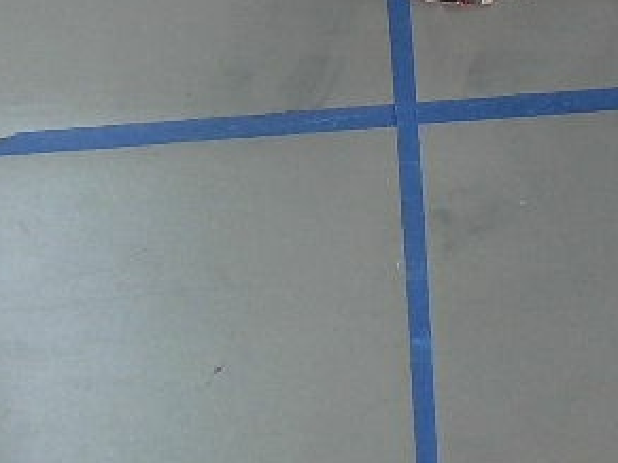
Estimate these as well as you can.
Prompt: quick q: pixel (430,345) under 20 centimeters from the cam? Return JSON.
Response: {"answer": false}

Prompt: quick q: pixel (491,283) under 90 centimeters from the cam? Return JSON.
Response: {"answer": true}

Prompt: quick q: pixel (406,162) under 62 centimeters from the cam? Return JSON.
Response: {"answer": true}

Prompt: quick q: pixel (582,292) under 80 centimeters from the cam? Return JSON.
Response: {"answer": true}

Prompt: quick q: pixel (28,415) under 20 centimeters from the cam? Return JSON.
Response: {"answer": false}

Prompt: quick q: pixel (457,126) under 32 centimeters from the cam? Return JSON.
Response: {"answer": false}

